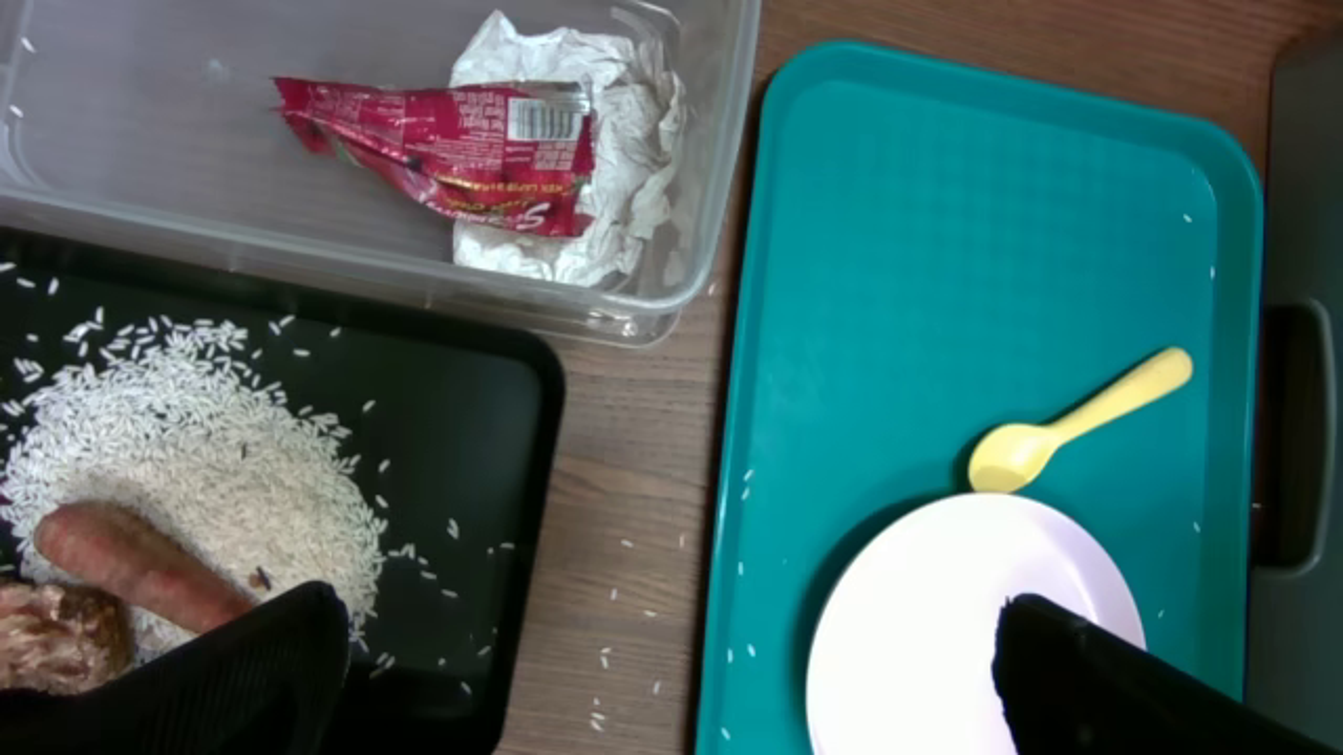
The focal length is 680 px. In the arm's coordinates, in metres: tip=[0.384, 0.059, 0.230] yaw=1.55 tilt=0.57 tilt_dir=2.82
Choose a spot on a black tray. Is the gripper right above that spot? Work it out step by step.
Black tray: pixel (464, 378)
Spot straight below the gripper: (578, 490)
Gap right in the picture ≈ -0.055 m
Gap up in the picture ≈ 0.052 m
Picture right, in the arm's axes = (cos(yaw), sin(yaw)) = (cos(1.55), sin(1.55)) = (0.021, 1.000)
Picture up, in the arm's axes = (-sin(yaw), cos(yaw)) = (-1.000, 0.021)
Move = gap right × picture right + gap up × picture up = -0.055 × (0.021, 1.000) + 0.052 × (-1.000, 0.021) = (-0.053, -0.054) m
Target = tip + move = (0.384, 0.059) + (-0.053, -0.054) = (0.331, 0.005) m
Length of the move = √((-0.053)² + (-0.054)²) = 0.076 m
Lined up (within 0.02 m)? 0.076 ≥ 0.02, so no
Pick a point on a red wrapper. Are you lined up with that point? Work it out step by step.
Red wrapper: pixel (477, 147)
Spot straight below the gripper: (578, 490)
Gap right in the picture ≈ -0.049 m
Gap up in the picture ≈ 0.144 m
Picture right, in the arm's axes = (cos(yaw), sin(yaw)) = (cos(1.55), sin(1.55)) = (0.021, 1.000)
Picture up, in the arm's axes = (-sin(yaw), cos(yaw)) = (-1.000, 0.021)
Move = gap right × picture right + gap up × picture up = -0.049 × (0.021, 1.000) + 0.144 × (-1.000, 0.021) = (-0.145, -0.046) m
Target = tip + move = (0.384, 0.059) + (-0.145, -0.046) = (0.239, 0.013) m
Length of the move = √((-0.145)² + (-0.046)²) = 0.152 m
Lined up (within 0.02 m)? 0.152 ≥ 0.02, so no
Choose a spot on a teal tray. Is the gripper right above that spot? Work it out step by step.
Teal tray: pixel (1004, 238)
Spot straight below the gripper: (578, 490)
Gap right in the picture ≈ 0.230 m
Gap up in the picture ≈ 0.139 m
Picture right, in the arm's axes = (cos(yaw), sin(yaw)) = (cos(1.55), sin(1.55)) = (0.021, 1.000)
Picture up, in the arm's axes = (-sin(yaw), cos(yaw)) = (-1.000, 0.021)
Move = gap right × picture right + gap up × picture up = 0.230 × (0.021, 1.000) + 0.139 × (-1.000, 0.021) = (-0.134, 0.233) m
Target = tip + move = (0.384, 0.059) + (-0.134, 0.233) = (0.250, 0.292) m
Length of the move = √((-0.134)² + 0.233²) = 0.269 m
Lined up (within 0.02 m)? 0.269 ≥ 0.02, so no
